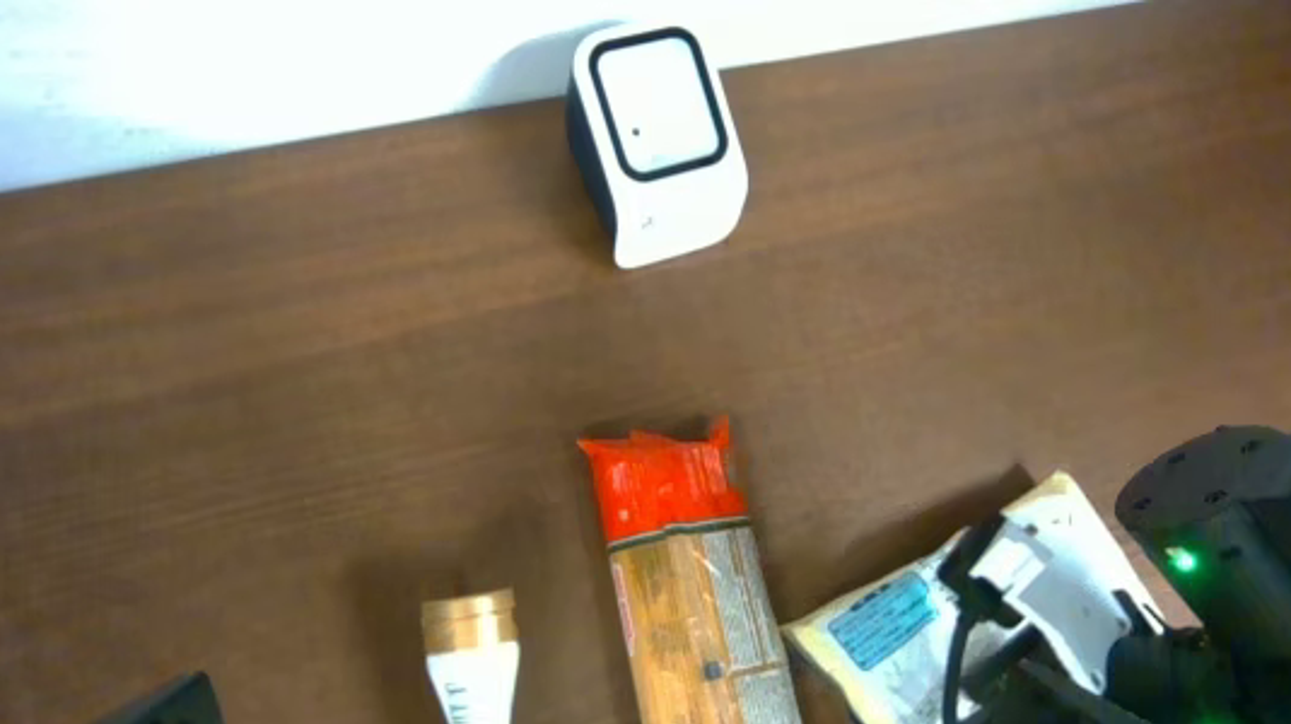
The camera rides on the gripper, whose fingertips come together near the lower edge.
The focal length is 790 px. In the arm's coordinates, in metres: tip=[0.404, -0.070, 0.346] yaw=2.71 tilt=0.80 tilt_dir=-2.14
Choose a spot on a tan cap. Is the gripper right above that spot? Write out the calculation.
Tan cap: at (464, 623)
Spot straight below the gripper: (521, 706)
Error right in the image ≈ -0.032 m
Error up in the image ≈ 0.038 m
Image right, in the arm's axes = (cos(yaw), sin(yaw)) = (cos(2.71), sin(2.71)) = (-0.908, 0.418)
Image up, in the arm's axes = (-sin(yaw), cos(yaw)) = (-0.418, -0.908)
Move = error right × image right + error up × image up = -0.032 × (-0.908, 0.418) + 0.038 × (-0.418, -0.908) = (0.013, -0.048) m
Target = tip + move = (0.404, -0.070) + (0.013, -0.048) = (0.417, -0.118) m
Distance to move = √(0.013² + (-0.048)²) = 0.050 m
Lined up (within 0.02 m)? 0.050 ≥ 0.02, so no
